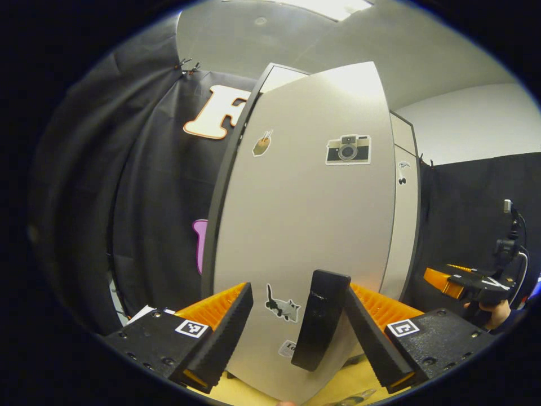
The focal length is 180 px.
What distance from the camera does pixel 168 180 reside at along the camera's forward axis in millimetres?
559

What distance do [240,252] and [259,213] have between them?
6.5cm

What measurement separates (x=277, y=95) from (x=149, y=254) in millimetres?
665

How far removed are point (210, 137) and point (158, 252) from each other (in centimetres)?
50.0

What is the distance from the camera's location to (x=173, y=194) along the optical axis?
1.845 ft

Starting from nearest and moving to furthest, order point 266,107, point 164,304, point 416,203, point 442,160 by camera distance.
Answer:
point 266,107
point 416,203
point 164,304
point 442,160

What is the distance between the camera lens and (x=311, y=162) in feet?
0.614

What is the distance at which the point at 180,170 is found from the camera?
0.571 meters

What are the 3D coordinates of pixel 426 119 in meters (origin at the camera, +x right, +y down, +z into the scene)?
(1.978, -1.293, 1.434)

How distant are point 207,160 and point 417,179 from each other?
0.678 meters

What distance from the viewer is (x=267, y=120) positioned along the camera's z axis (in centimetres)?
26.6

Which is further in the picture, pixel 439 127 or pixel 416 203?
pixel 439 127

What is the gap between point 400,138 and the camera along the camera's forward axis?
0.406 metres

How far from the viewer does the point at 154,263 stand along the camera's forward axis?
52.5 cm

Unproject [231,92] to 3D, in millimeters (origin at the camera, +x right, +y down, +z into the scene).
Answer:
(-186, -526, 617)

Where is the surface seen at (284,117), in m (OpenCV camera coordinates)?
(0.017, -0.145, 0.240)

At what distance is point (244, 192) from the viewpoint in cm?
24.9

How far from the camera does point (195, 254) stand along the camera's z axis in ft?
1.856

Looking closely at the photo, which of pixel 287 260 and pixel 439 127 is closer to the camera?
pixel 287 260

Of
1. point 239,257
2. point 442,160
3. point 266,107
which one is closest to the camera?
point 239,257

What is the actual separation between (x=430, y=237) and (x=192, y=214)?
140.0cm

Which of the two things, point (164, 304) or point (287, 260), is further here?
point (164, 304)

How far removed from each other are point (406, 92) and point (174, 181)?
9.386 ft
